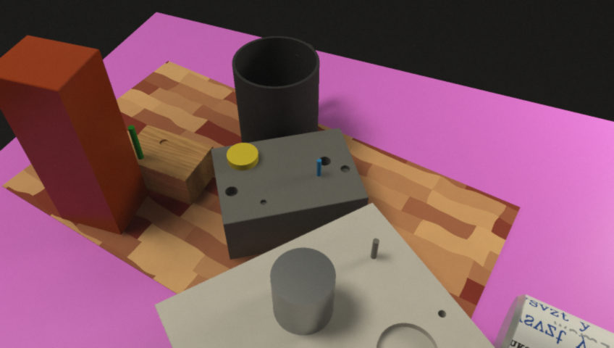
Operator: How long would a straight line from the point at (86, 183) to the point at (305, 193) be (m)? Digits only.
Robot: 0.203
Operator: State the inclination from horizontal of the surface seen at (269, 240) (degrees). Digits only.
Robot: 90
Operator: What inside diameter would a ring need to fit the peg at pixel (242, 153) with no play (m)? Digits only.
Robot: 0.031
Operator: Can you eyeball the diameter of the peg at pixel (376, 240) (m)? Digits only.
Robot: 0.005
